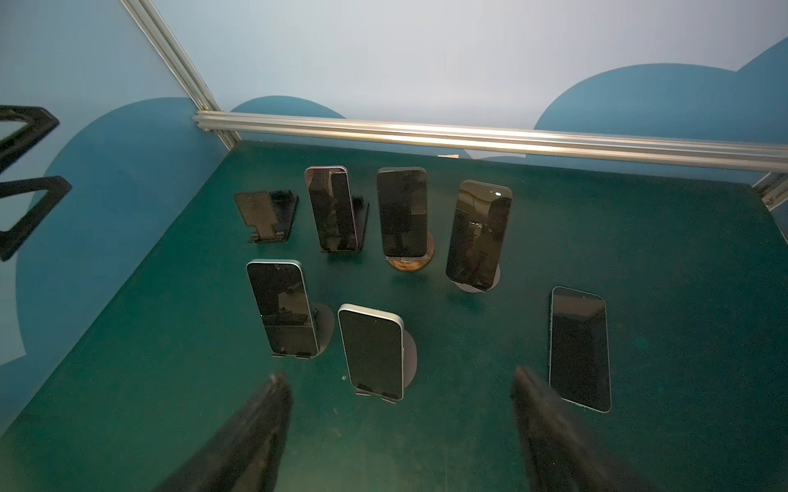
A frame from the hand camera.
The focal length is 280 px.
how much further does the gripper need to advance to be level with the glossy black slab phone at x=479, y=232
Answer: 281 mm along the approach axis.
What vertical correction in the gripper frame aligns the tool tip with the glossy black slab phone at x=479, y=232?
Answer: The up/down offset of the glossy black slab phone at x=479, y=232 from the tool axis, in the gripper frame, is 95 mm down.
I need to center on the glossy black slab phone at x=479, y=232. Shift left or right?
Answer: For the glossy black slab phone at x=479, y=232, it's right.
